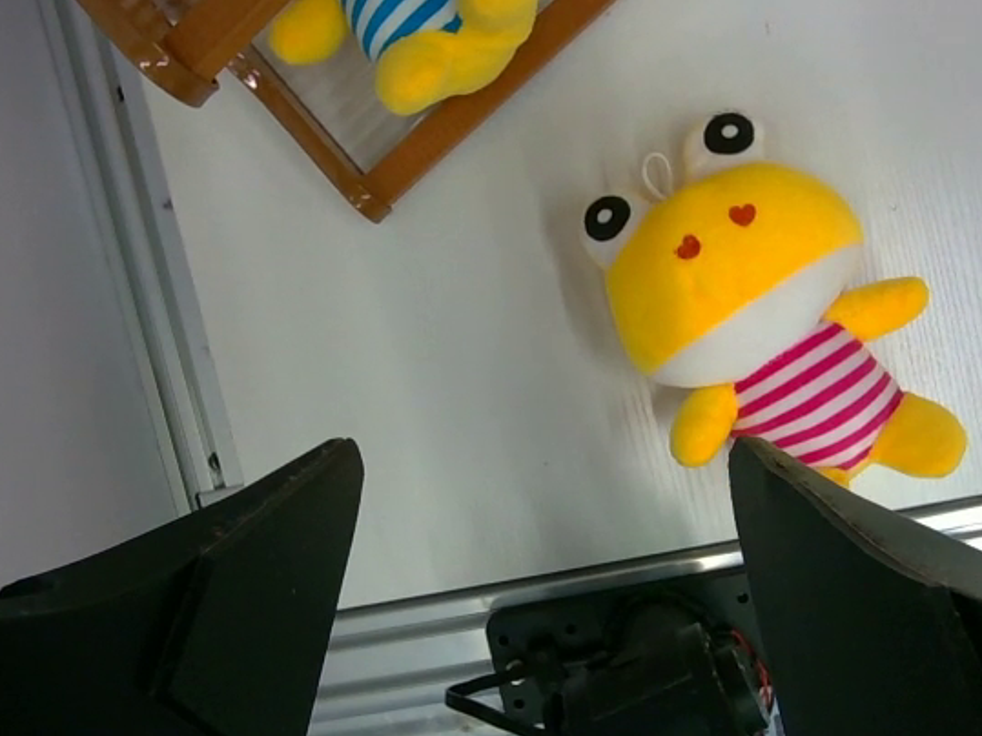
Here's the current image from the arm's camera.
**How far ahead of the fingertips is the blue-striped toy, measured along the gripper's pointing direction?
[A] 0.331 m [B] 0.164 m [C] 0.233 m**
[C] 0.233 m

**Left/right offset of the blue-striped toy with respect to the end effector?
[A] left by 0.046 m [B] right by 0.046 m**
[A] left by 0.046 m

